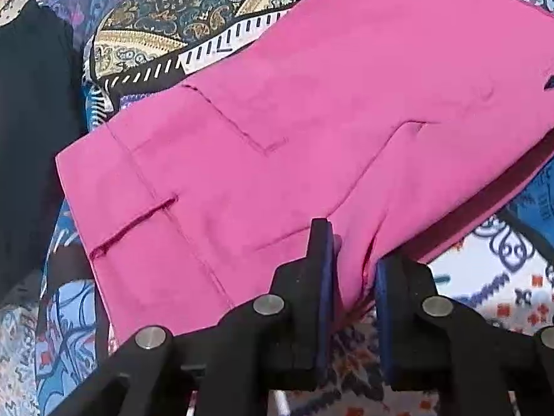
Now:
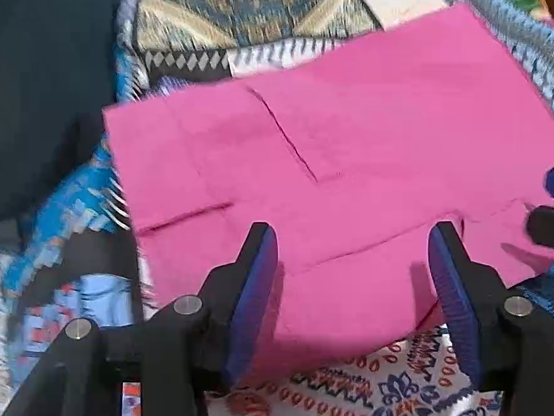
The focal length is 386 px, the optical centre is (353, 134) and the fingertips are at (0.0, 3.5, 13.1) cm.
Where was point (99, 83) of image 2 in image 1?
[66, 124]
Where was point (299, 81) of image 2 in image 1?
[240, 56]
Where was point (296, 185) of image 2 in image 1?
[243, 160]
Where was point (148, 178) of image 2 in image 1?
[96, 202]
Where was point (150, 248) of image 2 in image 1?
[101, 267]
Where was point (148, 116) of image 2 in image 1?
[92, 145]
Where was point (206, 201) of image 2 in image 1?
[149, 205]
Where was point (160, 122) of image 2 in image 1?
[103, 147]
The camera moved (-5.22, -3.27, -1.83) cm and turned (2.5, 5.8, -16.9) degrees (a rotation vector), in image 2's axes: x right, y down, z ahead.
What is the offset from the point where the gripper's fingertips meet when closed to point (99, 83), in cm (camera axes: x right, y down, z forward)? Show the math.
Match in image 1: (66, 124)
Lens distortion: too large to triangulate
Depth ≈ 24.9 cm
Right of the camera ≈ -19.6 cm
Down from the camera ≈ -3.9 cm
From the fingertips = (right, down, depth) - fingertips = (-19.6, -3.9, 24.9) - (0.0, 3.5, 13.1) = (-19.6, -7.4, 11.8) cm
Between the fingers? no
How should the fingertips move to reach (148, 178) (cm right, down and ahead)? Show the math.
Match in image 1: (96, 202)
Lens distortion: too large to triangulate
Depth ≈ 18.2 cm
Right of the camera ≈ -10.8 cm
Down from the camera ≈ 2.3 cm
From the fingertips = (right, down, depth) - fingertips = (-10.8, 2.3, 18.2) - (0.0, 3.5, 13.1) = (-10.8, -1.2, 5.1) cm
Between the fingers? no
